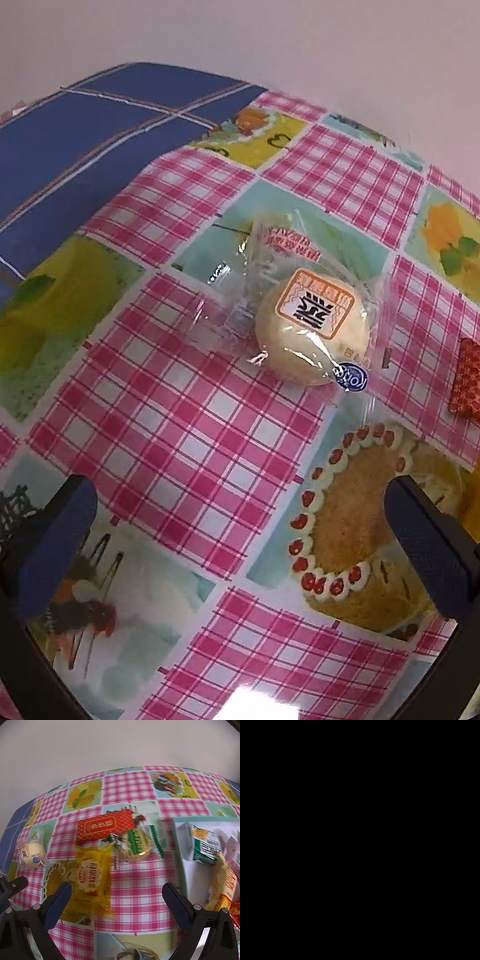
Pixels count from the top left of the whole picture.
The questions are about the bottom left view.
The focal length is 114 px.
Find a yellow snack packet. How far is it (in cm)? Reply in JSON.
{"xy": [92, 875], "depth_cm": 13.3}
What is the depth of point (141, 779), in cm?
25.4
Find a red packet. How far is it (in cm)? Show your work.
Position in the image: (105, 827)
Opposite edges: (76, 833), (132, 818)
Span in the image = √((132 − 76)² + (833 − 818)²) = 58 px
True span ≈ 11.2 cm
Depth = focal length × true span / span in the image = 114 × 11.2 / 58 = 22.0 cm
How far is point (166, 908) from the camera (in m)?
0.13
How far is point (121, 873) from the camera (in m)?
0.17
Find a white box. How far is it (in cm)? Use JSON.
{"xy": [184, 842], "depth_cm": 14.9}
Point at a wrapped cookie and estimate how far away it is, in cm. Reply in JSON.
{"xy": [135, 845], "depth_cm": 16.4}
